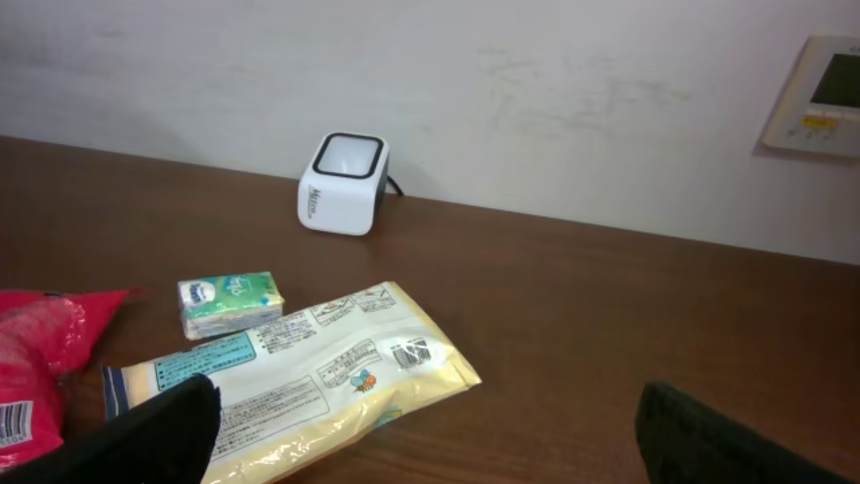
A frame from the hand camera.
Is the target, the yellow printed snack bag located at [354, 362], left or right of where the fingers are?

Left.

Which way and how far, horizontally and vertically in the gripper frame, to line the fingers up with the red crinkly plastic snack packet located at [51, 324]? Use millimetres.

Left 239 millimetres and down 92 millimetres.

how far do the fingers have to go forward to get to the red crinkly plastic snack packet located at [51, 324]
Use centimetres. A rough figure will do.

15 centimetres.

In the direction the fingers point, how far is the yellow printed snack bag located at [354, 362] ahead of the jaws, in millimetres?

158 millimetres.

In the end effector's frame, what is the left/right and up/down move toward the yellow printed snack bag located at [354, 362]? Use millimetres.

Left 49 millimetres and down 123 millimetres.

